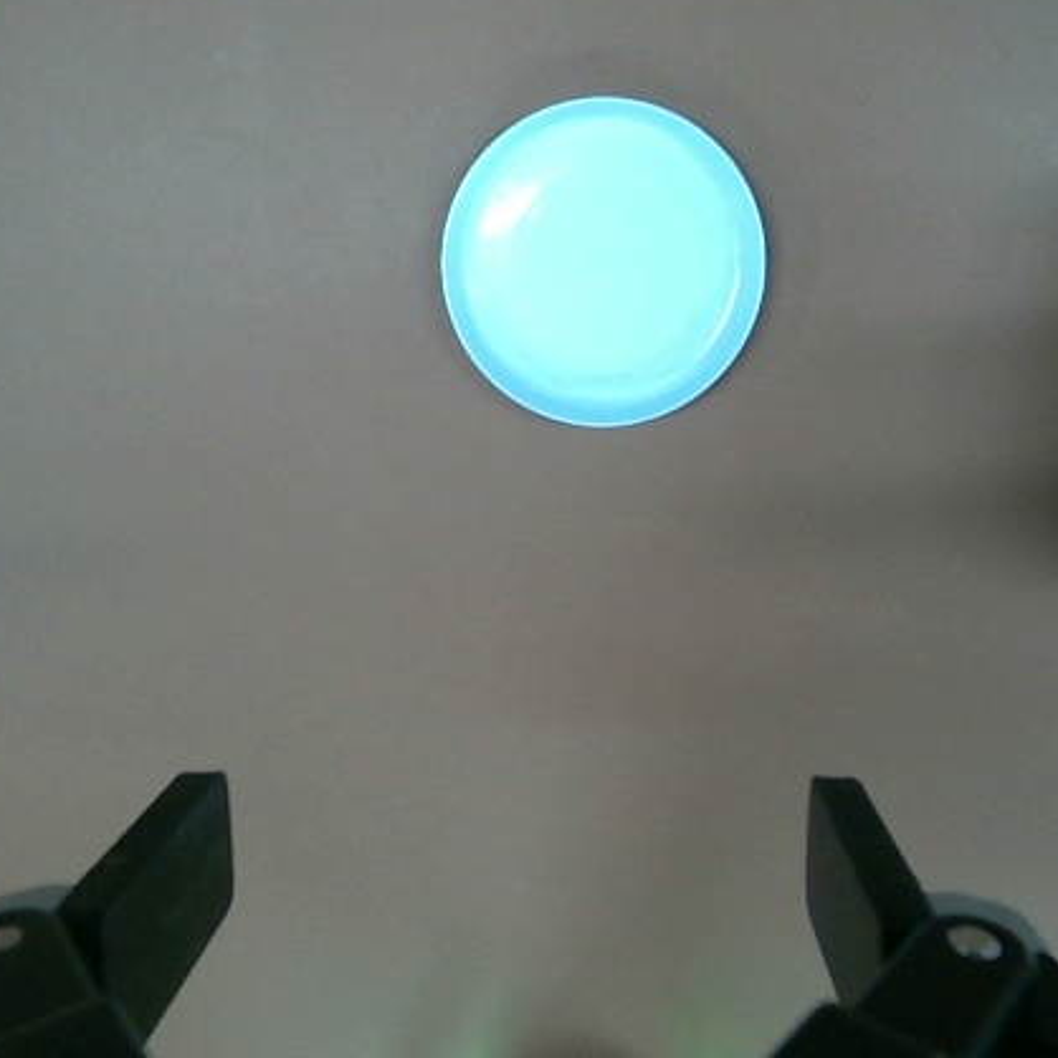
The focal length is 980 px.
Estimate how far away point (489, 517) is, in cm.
61.5
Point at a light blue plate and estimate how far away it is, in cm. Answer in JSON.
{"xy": [603, 236], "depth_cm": 57.0}
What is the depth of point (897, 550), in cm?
60.5
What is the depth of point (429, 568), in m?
0.624
